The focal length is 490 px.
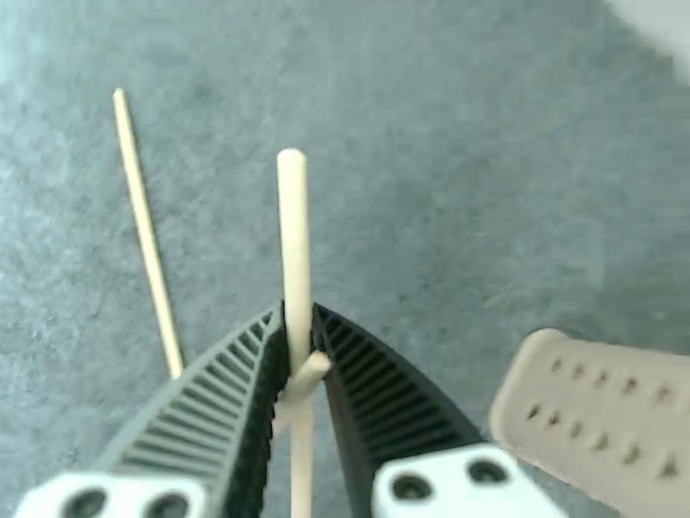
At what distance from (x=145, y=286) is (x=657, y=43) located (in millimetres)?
297

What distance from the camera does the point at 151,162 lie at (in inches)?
8.90

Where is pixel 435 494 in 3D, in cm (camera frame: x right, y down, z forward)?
(1.4, 3.5, 7.2)

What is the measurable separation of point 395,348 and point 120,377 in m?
0.131

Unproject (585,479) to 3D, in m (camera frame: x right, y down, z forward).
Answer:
(0.099, 0.088, 0.195)

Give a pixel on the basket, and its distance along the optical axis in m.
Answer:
(604, 421), 0.200 m

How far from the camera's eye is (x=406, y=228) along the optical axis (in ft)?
0.812

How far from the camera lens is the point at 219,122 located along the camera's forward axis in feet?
0.757

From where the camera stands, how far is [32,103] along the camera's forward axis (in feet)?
0.713

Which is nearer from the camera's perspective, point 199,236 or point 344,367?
point 344,367

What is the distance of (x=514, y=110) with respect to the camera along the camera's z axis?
0.846 feet

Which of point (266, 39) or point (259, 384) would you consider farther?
point (266, 39)

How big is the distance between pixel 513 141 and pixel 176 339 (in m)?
0.197

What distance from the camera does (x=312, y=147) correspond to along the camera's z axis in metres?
0.238

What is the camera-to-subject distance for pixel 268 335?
116 millimetres

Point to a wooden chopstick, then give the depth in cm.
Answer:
[291,216], 12.2 cm

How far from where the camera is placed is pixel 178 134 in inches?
8.96

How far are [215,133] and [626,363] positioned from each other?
0.207 metres
